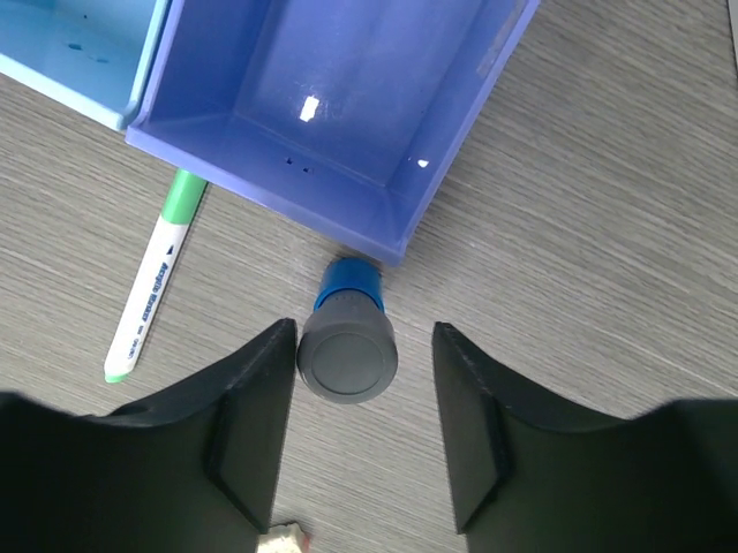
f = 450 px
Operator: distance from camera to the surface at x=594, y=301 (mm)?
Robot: 200 mm
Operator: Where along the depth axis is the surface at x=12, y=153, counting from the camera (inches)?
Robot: 7.6 in
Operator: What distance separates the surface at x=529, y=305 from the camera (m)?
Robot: 0.202 m
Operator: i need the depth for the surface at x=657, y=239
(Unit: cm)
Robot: 18.8 cm
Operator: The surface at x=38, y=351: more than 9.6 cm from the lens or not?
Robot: yes
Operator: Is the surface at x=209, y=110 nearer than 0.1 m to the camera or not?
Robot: no
